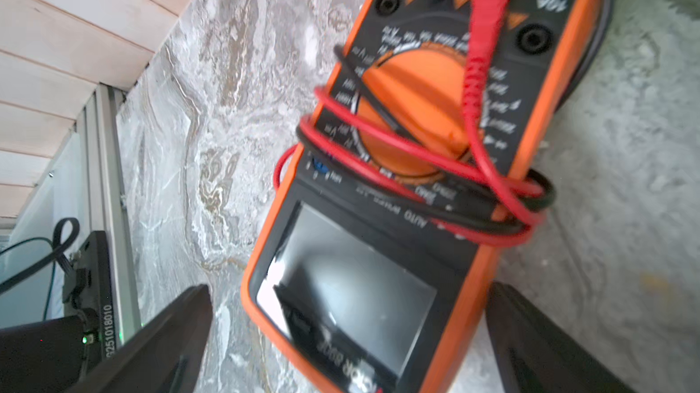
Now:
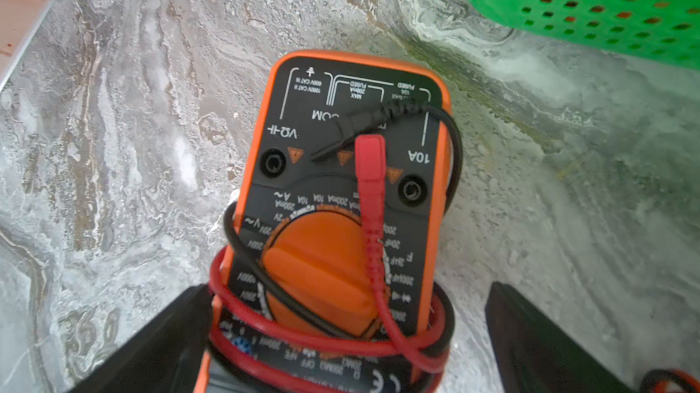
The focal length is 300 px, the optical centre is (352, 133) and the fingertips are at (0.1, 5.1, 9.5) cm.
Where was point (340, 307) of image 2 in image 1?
[427, 127]
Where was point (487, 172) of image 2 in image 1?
[644, 78]
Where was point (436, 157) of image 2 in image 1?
[575, 5]
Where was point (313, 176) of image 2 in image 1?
[424, 17]
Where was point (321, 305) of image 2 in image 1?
[407, 119]
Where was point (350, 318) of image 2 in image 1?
[435, 141]
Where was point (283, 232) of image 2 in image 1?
[384, 63]
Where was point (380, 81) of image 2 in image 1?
out of view
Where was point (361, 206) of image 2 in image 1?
[469, 43]
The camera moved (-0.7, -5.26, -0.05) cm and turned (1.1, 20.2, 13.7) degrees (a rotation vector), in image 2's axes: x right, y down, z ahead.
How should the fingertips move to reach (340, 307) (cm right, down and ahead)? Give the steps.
Same point in image 1: (427, 127)
Lens distortion: small
Corrected for the turn = (427, 127) rotated by (-1.1, -20.2, -13.7) degrees = (318, 128)
Parallax in y = 128 - 307 = -179 px
Pixels from centre = 128 - 133 = -5 px
Depth = (focal length × move down - pixels from centre × move ahead) / parallax = (300 × (-5.26) - (-5) × (-0.05)) / (-179) = (-1578 - 0.25) / (-179) = -1578.25 / (-179) = 8.8 cm
Right of the camera ≈ -0.3 cm
Down from the camera ≈ 4.8 cm
Offset = (right, down, depth) - fingertips = (-0.3, 4.8, 8.8) - (0.1, 5.1, 9.5) = (-0.4, -0.3, -0.7) cm
Is that point where the fingertips would close? yes
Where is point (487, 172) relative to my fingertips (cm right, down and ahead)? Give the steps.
Same point in image 1: (644, 78)
Lens distortion: small
Corrected for the turn = (644, 78) rotated by (-1.1, -20.2, -13.7) degrees = (471, 53)
Parallax in y = 53 - 172 = -119 px
Pixels from centre = 53 - 133 = -80 px
Depth = (focal length × move down - pixels from centre × move ahead) / parallax = (300 × (-5.26) - (-80) × (-0.05)) / (-119) = (-1578 - 4) / (-119) = -1582 / (-119) = 13.3 cm
Right of the camera = (x - centre x) × depth / focal length = (487 - 352) × 13.3 / 300 = 6.0 cm
Down from the camera = (y - centre y) × depth / focal length = (172 - 133) × 13.3 / 300 = 1.7 cm
Offset = (right, down, depth) - fingertips = (6.0, 1.7, 13.3) - (0.1, 5.1, 9.5) = (5.9, -3.4, 3.8) cm
Is that point where the fingertips would close? no
